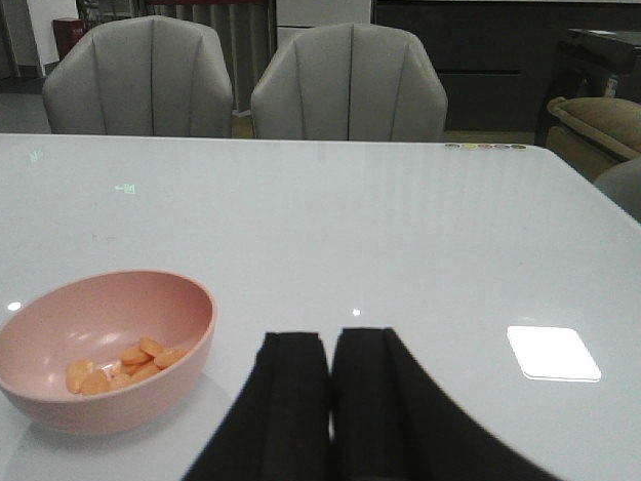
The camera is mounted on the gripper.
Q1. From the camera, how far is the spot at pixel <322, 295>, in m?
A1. It's about 0.464 m away.

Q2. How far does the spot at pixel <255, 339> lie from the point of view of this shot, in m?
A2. I'd say 0.406 m.

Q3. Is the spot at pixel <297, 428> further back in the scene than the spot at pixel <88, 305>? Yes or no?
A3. No

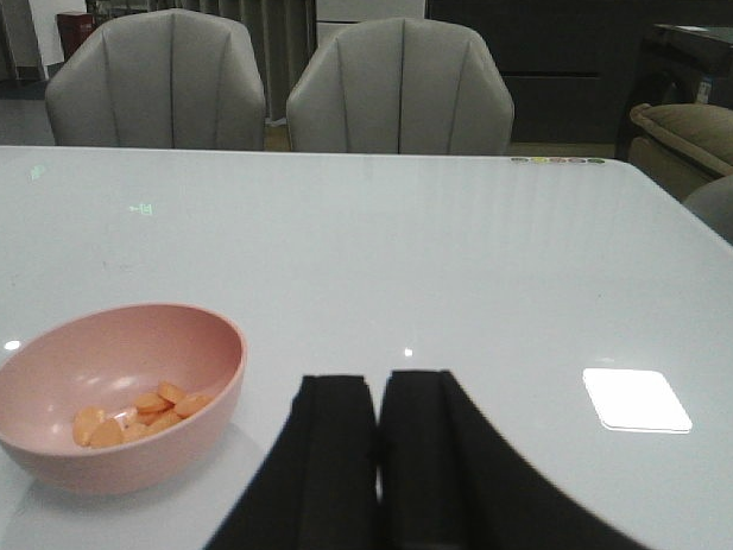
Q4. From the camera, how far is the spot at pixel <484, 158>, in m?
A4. It's about 0.892 m away.

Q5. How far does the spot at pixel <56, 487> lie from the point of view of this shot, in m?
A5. I'd say 0.298 m.

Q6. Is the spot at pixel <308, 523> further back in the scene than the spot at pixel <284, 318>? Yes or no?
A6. No

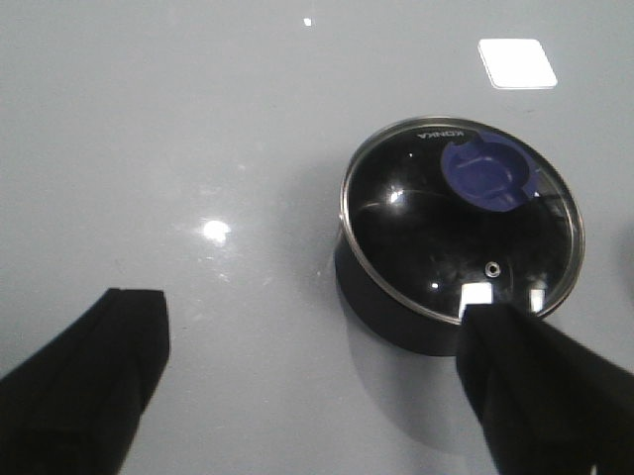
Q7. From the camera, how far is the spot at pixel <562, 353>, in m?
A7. It's about 0.083 m away.

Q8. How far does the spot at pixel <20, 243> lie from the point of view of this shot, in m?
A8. I'd say 0.395 m.

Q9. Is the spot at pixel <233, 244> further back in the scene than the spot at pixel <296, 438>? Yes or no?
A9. Yes

